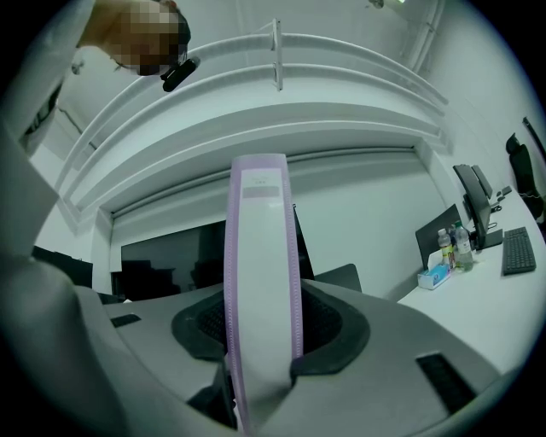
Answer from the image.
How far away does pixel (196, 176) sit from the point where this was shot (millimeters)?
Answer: About 882 millimeters.
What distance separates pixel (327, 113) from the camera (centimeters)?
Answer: About 81.3 centimeters.
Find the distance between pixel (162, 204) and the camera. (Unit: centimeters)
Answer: About 87.2 centimeters.
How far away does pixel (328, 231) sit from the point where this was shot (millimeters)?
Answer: About 726 millimeters.
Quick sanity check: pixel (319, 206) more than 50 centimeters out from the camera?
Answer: Yes.
